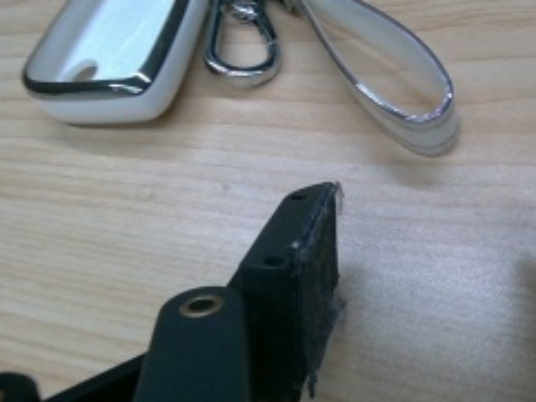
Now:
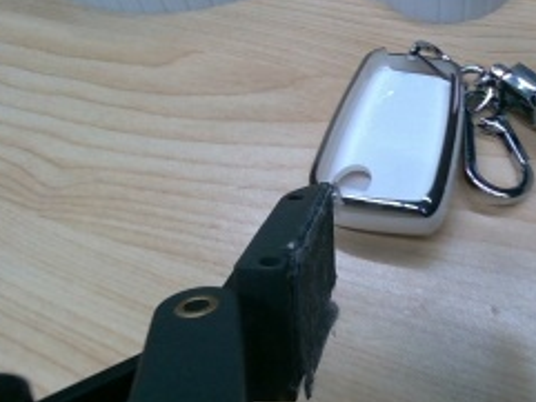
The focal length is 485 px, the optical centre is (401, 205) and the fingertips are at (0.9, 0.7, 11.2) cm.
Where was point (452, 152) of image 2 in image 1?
[177, 31]
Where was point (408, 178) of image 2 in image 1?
[129, 63]
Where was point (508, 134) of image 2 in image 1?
[260, 19]
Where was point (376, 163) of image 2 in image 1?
[104, 54]
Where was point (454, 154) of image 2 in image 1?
[182, 34]
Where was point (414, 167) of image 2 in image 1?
[136, 51]
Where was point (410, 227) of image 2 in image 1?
[131, 114]
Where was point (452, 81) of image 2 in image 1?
out of view
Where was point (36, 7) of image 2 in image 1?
out of view
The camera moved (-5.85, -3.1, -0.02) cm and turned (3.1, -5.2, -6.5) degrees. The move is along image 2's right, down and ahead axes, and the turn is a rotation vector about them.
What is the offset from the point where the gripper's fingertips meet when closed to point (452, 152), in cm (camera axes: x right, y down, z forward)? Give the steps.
Match in image 1: (177, 31)
Lens distortion: small
With the camera's turn undone = (177, 31) rotated by (-3.1, 5.2, 6.5) degrees = (250, 45)
Disparity in x = 250 - 452 = -202 px
Pixels from centre = 250 - 401 = -151 px
Depth = (focal length * move right - pixels from centre * move ahead) / disparity = (485 * (-5.85) - (-151) * (-0.02)) / (-202) = (-2837.25 - 3.02) / (-202) = -2840.27 / (-202) = 14.1 cm
Right of the camera = (x - centre x) * depth / focal length = (452 - 401) * 14.1 / 485 = 1.5 cm
Down from the camera = (y - centre y) * depth / focal length = (152 - 205) * 14.1 / 485 = -1.5 cm
From the fingertips = (right, down, depth) - fingertips = (1.5, -1.5, 14.1) - (0.9, 0.7, 11.2) = (0.6, -2.2, 2.9) cm
If I closed now, would that point be between the fingertips? no
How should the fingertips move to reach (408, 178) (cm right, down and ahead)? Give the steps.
Match in image 1: (129, 63)
Lens distortion: small
With the camera's turn undone = (129, 63) rotated by (-3.1, 5.2, 6.5) degrees = (203, 71)
Disparity in x = 203 - 408 = -205 px
Pixels from centre = 203 - 401 = -198 px
Depth = (focal length * move right - pixels from centre * move ahead) / disparity = (485 * (-5.85) - (-198) * (-0.02)) / (-205) = (-2837.25 - 3.96) / (-205) = -2841.21 / (-205) = 13.9 cm
Right of the camera = (x - centre x) * depth / focal length = (408 - 401) * 13.9 / 485 = 0.2 cm
Down from the camera = (y - centre y) * depth / focal length = (178 - 205) * 13.9 / 485 = -0.8 cm
From the fingertips = (right, down, depth) - fingertips = (0.2, -0.8, 13.9) - (0.9, 0.7, 11.2) = (-0.7, -1.5, 2.7) cm
If I closed now, would that point be between the fingertips? no
